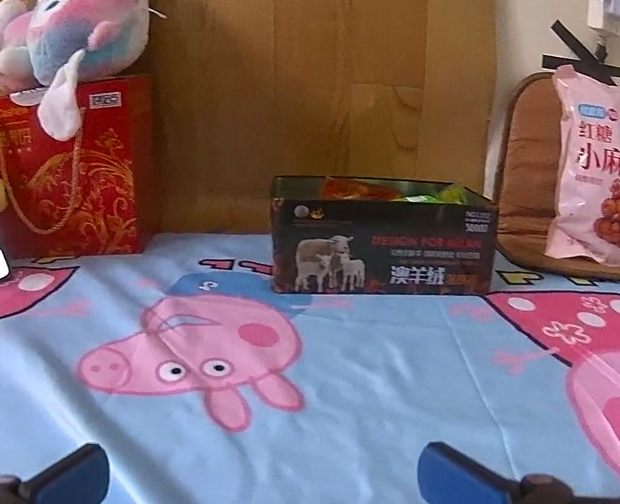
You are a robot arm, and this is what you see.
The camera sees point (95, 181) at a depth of 50.0 centimeters.
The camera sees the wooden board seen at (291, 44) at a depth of 55.9 centimeters.
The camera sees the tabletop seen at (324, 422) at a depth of 27.2 centimeters.
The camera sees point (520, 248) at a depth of 58.4 centimeters.
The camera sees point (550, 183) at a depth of 59.8 centimeters.
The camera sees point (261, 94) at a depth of 58.5 centimeters.
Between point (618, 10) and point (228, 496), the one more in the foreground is point (228, 496).
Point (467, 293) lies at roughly 44.4 centimeters from the camera.
